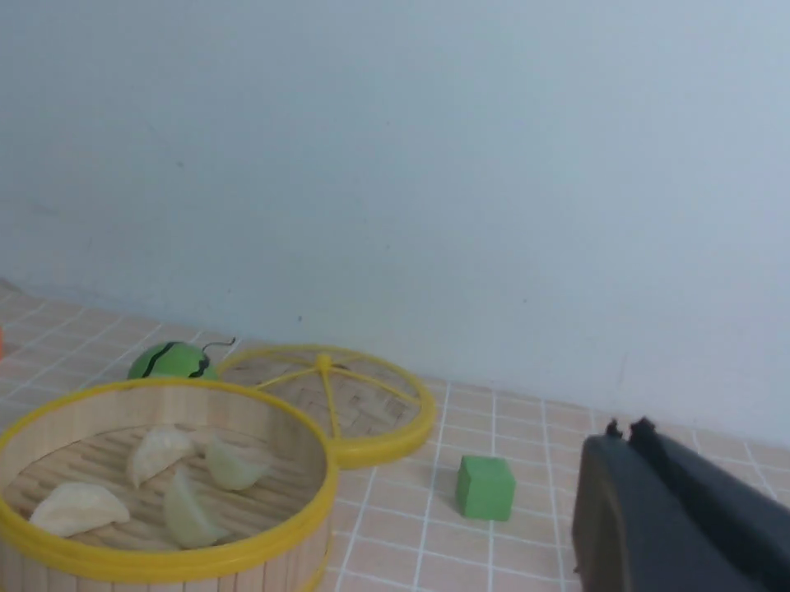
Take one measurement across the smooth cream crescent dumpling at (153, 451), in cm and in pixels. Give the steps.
True span ≈ 5.1 cm
Edge pixels: (126, 469), (184, 433)
Apparent span = √((184 - 126)² + (469 - 433)²) = 68 px
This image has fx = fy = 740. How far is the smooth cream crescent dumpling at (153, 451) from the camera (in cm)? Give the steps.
Depth = focal length · true span / apparent span = 740 · 5.1 / 68 = 55.5 cm
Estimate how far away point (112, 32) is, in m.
0.763
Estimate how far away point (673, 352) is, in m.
0.731
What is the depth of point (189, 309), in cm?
86.9
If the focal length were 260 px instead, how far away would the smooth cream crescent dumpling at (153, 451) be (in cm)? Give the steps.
Depth = focal length · true span / apparent span = 260 · 5.1 / 68 = 19.5 cm
